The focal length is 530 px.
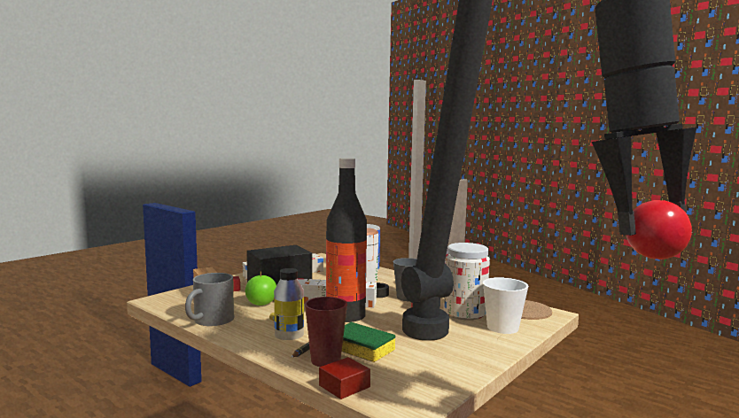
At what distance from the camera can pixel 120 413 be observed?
219.2 cm

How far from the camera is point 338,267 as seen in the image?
38.37 inches

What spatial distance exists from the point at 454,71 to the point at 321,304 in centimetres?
41.2

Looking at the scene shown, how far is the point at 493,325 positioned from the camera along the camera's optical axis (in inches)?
37.61

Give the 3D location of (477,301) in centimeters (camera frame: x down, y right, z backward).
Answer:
(17.4, 20.2, -100.2)

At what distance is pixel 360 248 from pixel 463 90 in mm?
345

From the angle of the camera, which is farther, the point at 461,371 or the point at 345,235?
the point at 345,235

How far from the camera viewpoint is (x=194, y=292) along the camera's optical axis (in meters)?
0.934

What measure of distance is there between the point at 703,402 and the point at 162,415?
2.322m

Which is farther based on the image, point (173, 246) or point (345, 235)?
point (173, 246)

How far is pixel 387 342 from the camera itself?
85.0 cm

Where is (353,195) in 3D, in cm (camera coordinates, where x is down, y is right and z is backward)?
(-2.5, -3.0, -97.7)

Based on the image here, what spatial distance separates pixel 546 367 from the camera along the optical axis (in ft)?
8.772

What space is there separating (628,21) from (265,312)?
0.787 m

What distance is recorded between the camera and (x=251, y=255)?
3.788 feet

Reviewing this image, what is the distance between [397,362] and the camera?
2.717 ft

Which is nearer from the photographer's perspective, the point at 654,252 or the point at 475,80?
the point at 654,252
